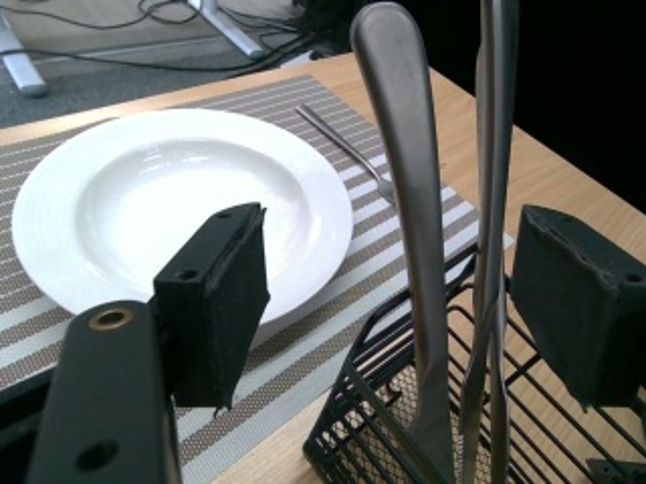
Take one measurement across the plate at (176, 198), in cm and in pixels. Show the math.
True span ≈ 20.9 cm
Edges: (14, 203), (352, 225)
Span in pixels = √((352 - 14)² + (225 - 203)²) = 339 px
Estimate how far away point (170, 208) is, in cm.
32.1
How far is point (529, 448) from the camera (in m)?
0.27
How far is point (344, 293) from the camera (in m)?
0.32
